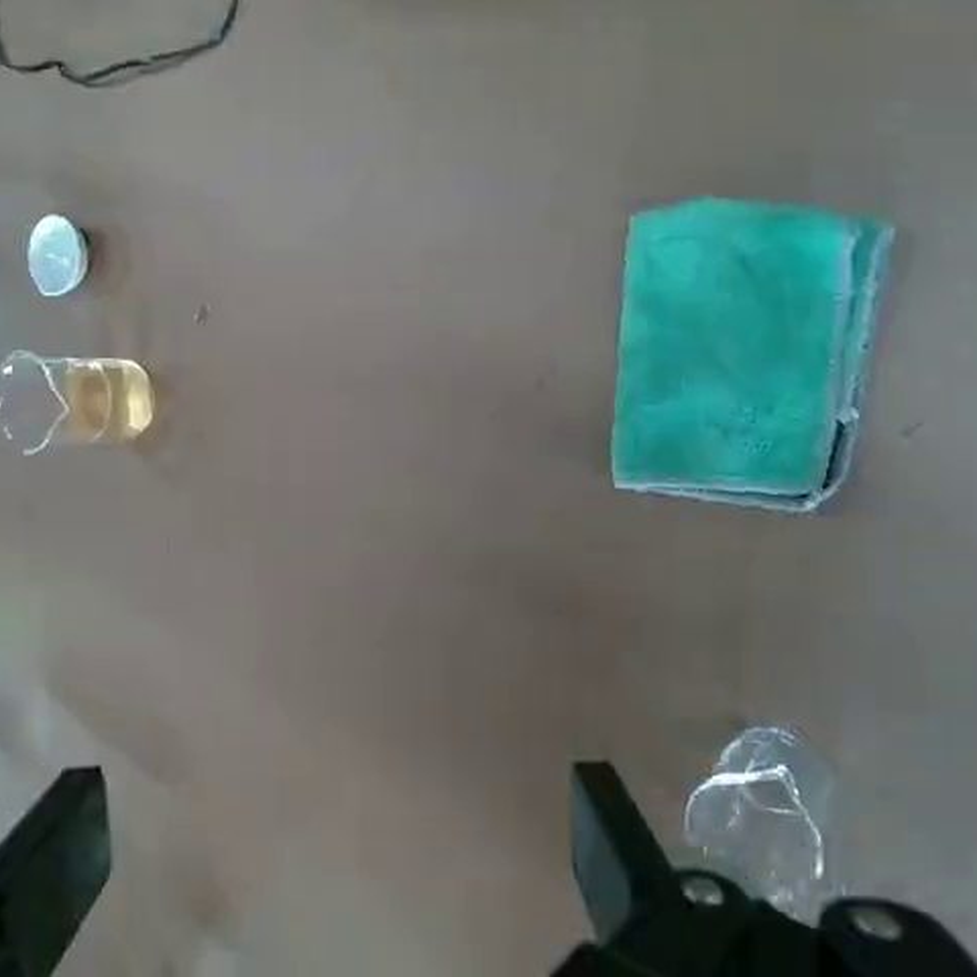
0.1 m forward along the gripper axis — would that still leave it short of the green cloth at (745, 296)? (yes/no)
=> yes
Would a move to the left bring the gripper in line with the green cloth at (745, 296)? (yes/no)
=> no
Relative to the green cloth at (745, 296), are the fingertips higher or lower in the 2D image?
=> lower
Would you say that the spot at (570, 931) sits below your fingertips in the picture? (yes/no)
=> yes
